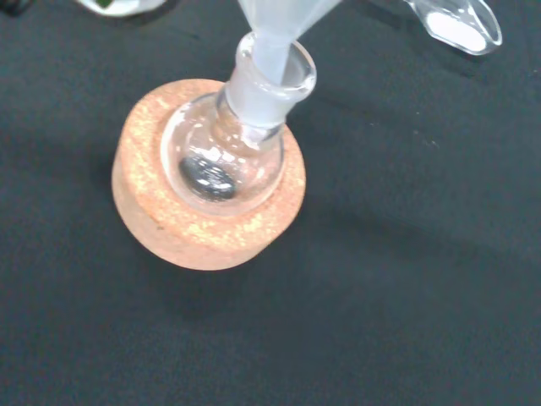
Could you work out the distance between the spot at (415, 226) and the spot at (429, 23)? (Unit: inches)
6.0 inches
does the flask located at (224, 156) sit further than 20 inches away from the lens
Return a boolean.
False
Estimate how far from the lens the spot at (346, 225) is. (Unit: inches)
10.3 inches
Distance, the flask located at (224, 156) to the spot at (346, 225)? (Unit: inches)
3.6 inches
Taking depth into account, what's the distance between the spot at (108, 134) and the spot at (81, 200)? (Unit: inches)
1.4 inches
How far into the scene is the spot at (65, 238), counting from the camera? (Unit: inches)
8.1 inches
